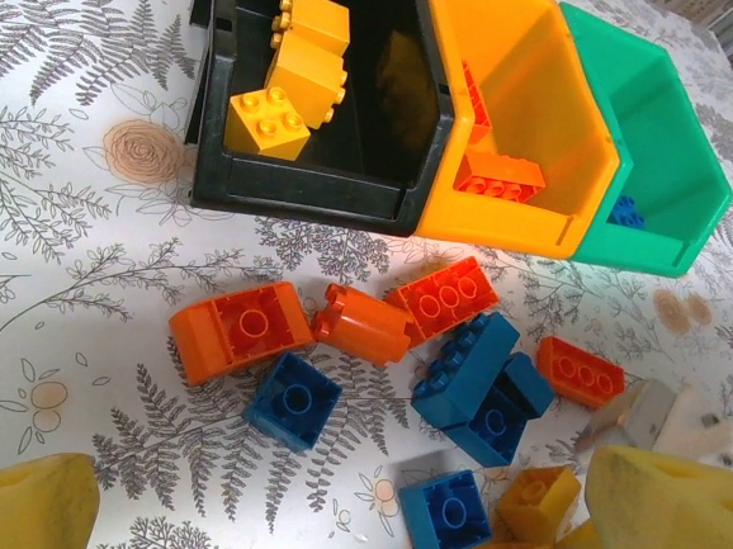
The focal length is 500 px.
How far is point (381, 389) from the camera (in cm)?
26.0
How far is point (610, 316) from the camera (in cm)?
36.2
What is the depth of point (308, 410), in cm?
22.1
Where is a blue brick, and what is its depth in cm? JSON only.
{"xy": [444, 510], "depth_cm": 22.5}
